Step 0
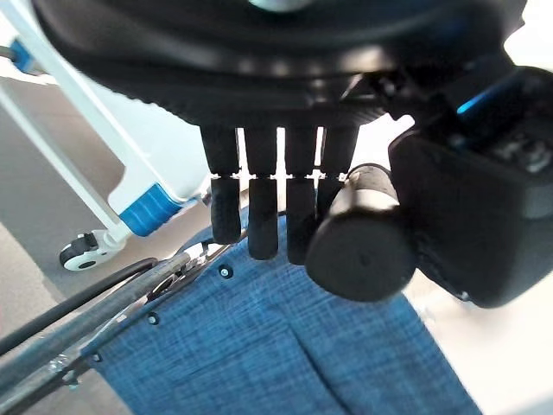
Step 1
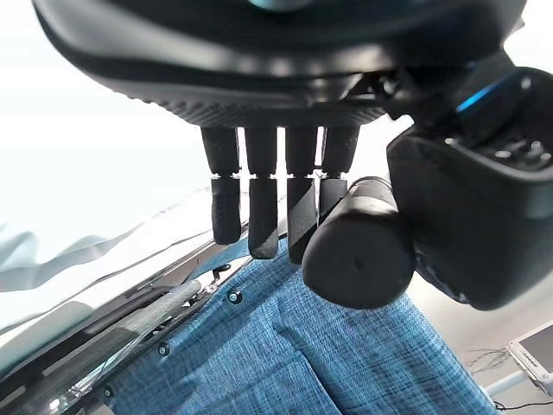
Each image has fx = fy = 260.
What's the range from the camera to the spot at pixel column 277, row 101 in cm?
6.2 cm.
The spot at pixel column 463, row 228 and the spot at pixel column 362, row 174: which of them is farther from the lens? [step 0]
The spot at pixel column 362, row 174.
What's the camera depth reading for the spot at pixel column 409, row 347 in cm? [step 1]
21.3 cm.
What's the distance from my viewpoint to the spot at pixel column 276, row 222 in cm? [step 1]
12.9 cm.
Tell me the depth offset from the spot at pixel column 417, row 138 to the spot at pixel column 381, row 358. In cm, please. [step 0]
11.6 cm.
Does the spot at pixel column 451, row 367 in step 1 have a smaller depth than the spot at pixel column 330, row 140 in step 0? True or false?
False.
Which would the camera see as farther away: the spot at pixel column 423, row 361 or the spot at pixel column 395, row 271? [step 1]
The spot at pixel column 423, row 361.
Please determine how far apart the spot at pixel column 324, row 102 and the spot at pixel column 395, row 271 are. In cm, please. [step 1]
4.6 cm.
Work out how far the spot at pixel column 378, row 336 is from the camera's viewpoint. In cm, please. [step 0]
17.4 cm.
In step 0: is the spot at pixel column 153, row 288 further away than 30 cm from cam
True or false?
False.
